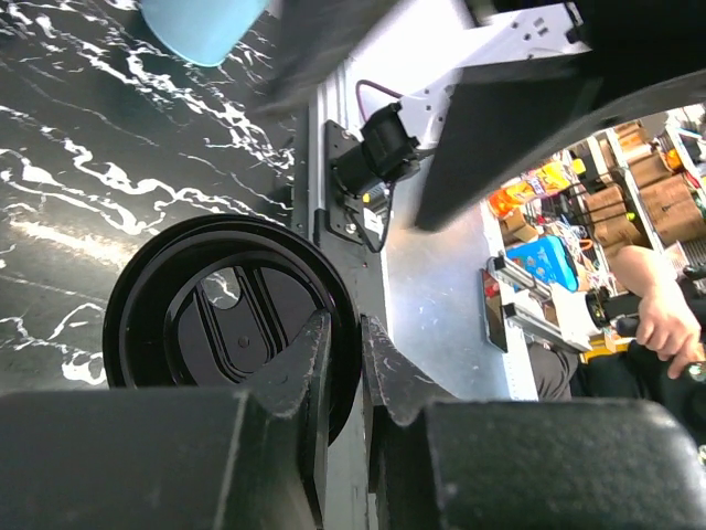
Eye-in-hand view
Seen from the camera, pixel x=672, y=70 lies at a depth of 140 millimetres.
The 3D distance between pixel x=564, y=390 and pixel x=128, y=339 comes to 1092 millimetres.
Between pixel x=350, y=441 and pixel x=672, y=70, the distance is 429 millimetres.
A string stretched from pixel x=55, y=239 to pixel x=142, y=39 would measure 260 millimetres.
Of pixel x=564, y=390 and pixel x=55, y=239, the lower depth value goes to pixel x=55, y=239.
